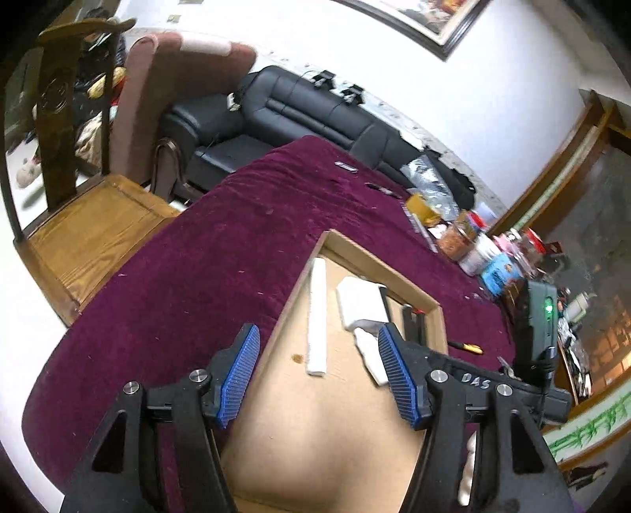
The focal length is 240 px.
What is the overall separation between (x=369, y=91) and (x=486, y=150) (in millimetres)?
963

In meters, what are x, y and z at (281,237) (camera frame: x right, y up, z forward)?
(-0.043, 0.035, 0.292)

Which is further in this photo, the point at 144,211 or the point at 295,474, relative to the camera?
the point at 144,211

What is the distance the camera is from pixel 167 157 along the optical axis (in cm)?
96.6

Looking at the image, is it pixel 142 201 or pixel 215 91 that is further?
pixel 215 91

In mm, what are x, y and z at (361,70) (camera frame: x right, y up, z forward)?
(296, 1287, 1188)

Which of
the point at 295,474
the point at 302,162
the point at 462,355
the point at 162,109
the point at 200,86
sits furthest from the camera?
the point at 200,86

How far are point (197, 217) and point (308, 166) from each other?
0.28 metres

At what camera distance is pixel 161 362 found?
0.455ft

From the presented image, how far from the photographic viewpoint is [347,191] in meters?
0.48

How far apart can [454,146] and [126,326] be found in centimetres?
191.6

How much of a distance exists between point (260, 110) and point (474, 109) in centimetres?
144.8

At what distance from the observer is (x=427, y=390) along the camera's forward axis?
0.228 feet

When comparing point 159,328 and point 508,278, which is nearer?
point 159,328

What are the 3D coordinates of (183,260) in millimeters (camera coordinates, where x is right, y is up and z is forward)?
(-123, 6, 200)

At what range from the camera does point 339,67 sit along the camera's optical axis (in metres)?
1.19

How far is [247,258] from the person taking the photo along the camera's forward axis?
0.799 ft

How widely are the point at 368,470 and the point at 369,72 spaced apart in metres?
1.81

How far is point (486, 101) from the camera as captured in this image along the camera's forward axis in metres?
1.09

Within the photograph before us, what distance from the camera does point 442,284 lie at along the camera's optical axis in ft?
1.47

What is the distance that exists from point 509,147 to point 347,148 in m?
1.30

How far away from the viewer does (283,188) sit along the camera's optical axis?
0.36 metres

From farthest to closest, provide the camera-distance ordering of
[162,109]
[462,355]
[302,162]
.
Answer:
[162,109], [302,162], [462,355]
